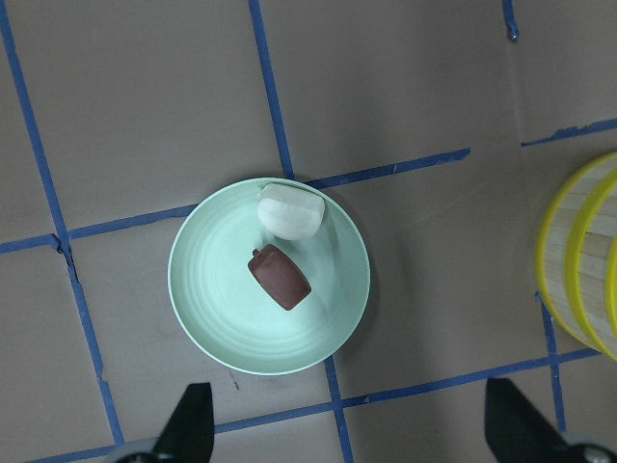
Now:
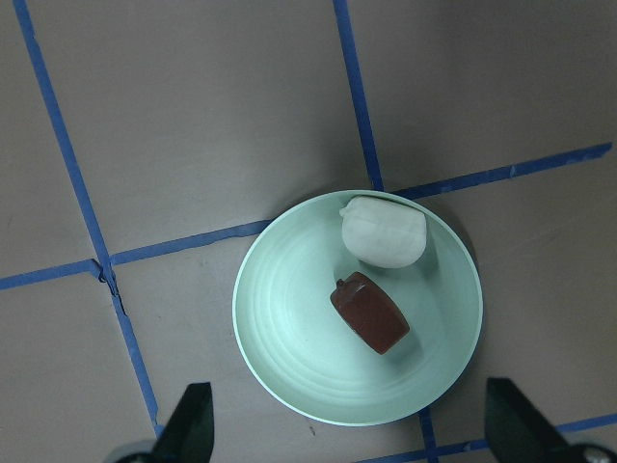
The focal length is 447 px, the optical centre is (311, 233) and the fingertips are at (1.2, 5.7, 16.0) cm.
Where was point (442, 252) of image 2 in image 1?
[340, 231]
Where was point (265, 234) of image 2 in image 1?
[195, 214]
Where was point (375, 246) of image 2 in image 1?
[282, 221]
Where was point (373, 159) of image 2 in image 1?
[286, 156]
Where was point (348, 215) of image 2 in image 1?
[261, 197]
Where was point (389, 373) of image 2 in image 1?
[298, 330]
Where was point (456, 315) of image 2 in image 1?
[351, 281]
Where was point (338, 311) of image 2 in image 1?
[254, 276]
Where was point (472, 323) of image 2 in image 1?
[363, 287]
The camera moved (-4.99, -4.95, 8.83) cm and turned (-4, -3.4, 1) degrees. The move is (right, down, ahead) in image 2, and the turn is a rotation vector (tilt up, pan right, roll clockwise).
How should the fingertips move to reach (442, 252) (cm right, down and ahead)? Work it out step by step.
Match in image 1: (340, 231)
Lens distortion: small
With the camera's turn undone = (340, 231) rotated by (4, 3.4, -1) degrees = (367, 199)
Shift in x = 367 - 442 = -75 px
Pixels from centre = 367 - 311 = 56 px
Depth = (focal length * move right - pixels from centre * move ahead) / shift = (447 * (-4.99) - 56 * 8.83) / (-75) = (-2230.53 - 494.48) / (-75) = -2725.01 / (-75) = 36.3 cm
Right of the camera = (x - centre x) * depth / focal length = (442 - 311) * 36.3 / 447 = 10.6 cm
Down from the camera = (y - centre y) * depth / focal length = (252 - 233) * 36.3 / 447 = 1.5 cm
Offset = (right, down, depth) - fingertips = (10.6, 1.5, 36.3) - (1.2, 5.7, 16.0) = (9.4, -4.2, 20.3) cm
Would closing now pinch that exact spot? no
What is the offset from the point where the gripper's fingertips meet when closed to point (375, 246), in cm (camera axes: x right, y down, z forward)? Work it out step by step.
Match in image 1: (282, 221)
Lens distortion: small
With the camera's turn undone = (282, 221) rotated by (4, 3.4, -1) degrees = (308, 190)
Shift in x = 308 - 375 = -67 px
Pixels from centre = 308 - 311 = -3 px
Depth = (focal length * move right - pixels from centre * move ahead) / shift = (447 * (-4.99) - (-3) * 8.83) / (-67) = (-2230.53 - (-26.49)) / (-67) = -2204.04 / (-67) = 32.9 cm
Right of the camera = (x - centre x) * depth / focal length = (375 - 311) * 32.9 / 447 = 4.7 cm
Down from the camera = (y - centre y) * depth / focal length = (246 - 233) * 32.9 / 447 = 1.0 cm
Offset = (right, down, depth) - fingertips = (4.7, 1.0, 32.9) - (1.2, 5.7, 16.0) = (3.5, -4.7, 16.9) cm
Would closing now pinch that exact spot? no
